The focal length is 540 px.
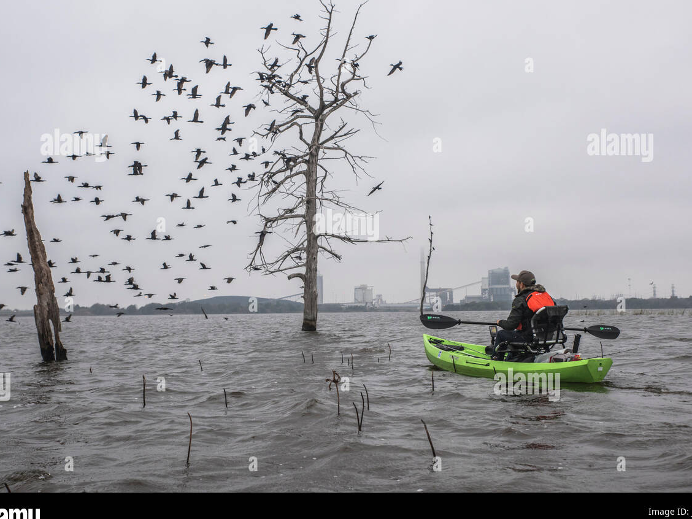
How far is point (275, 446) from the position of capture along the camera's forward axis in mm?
6408

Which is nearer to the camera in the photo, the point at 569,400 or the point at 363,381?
the point at 569,400

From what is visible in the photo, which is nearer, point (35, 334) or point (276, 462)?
point (276, 462)

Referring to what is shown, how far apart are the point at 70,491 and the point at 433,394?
6267mm

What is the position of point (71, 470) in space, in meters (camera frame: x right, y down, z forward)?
(-2.90, 2.22, 5.69)

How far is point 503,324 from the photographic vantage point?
10538 mm

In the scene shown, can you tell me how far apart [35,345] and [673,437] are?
29.3 metres

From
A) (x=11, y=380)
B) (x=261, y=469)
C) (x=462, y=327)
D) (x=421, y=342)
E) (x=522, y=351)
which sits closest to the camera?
(x=261, y=469)

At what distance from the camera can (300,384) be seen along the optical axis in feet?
36.4

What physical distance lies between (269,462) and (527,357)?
6.78 meters

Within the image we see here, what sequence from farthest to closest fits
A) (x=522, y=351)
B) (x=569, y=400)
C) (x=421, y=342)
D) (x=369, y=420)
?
1. (x=421, y=342)
2. (x=522, y=351)
3. (x=569, y=400)
4. (x=369, y=420)

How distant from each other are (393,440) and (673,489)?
9.55 ft

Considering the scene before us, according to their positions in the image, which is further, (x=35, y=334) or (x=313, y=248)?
(x=35, y=334)

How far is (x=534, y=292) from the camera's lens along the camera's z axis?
10.3 metres

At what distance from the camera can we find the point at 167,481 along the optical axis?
5.17 meters

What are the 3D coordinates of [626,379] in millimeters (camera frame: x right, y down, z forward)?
(5733, 2454, 11020)

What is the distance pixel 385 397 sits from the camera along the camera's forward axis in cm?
950

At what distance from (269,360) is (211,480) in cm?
1102

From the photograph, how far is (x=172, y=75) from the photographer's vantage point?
1854 centimetres

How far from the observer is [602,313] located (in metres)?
51.0

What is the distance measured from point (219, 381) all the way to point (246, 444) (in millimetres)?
5927

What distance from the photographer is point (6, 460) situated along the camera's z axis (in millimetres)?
6174
